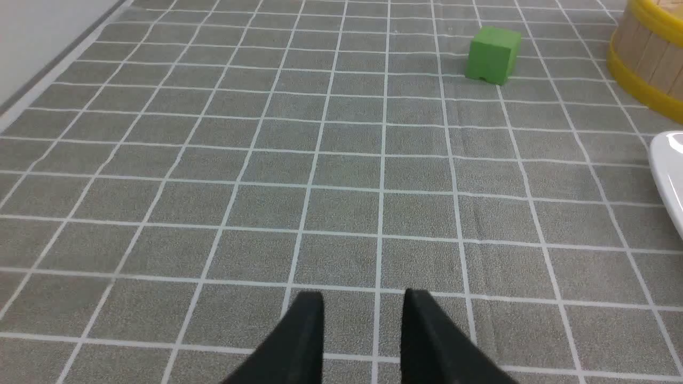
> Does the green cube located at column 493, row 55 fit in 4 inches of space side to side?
Yes.
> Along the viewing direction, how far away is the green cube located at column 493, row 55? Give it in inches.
16.4 inches.
